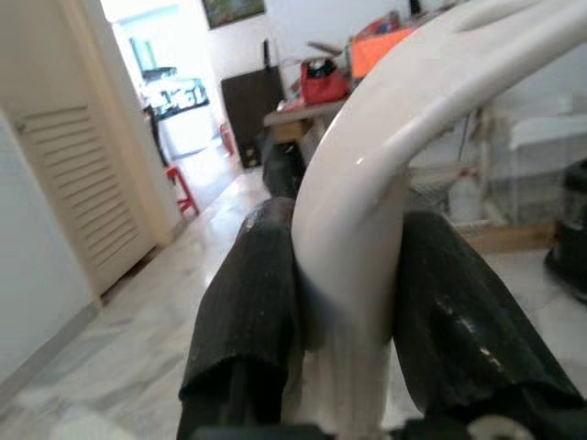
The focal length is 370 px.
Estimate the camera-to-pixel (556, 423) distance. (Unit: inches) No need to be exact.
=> 3in
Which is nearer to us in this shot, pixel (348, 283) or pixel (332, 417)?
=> Pixel (348, 283)
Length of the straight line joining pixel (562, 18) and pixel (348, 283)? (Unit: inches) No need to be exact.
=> 3in
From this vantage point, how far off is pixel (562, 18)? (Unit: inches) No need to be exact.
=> 3in
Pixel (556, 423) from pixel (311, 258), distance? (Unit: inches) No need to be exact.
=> 3in
